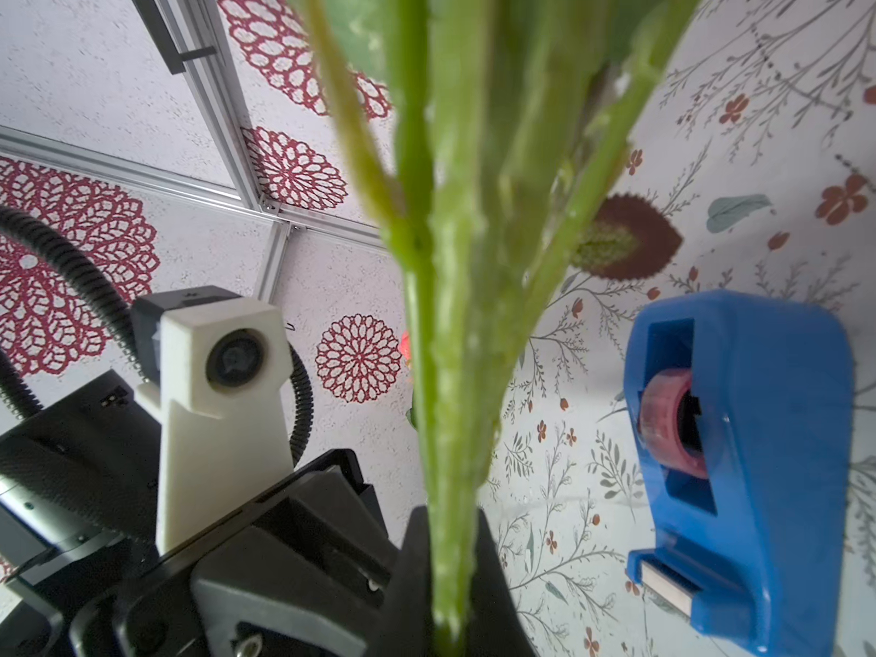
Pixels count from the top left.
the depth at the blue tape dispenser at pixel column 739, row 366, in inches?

That's 4.9 inches.

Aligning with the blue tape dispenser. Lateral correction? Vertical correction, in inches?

It needs 3.8 inches to the right and 0.8 inches up.

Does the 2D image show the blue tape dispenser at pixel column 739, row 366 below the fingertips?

No.

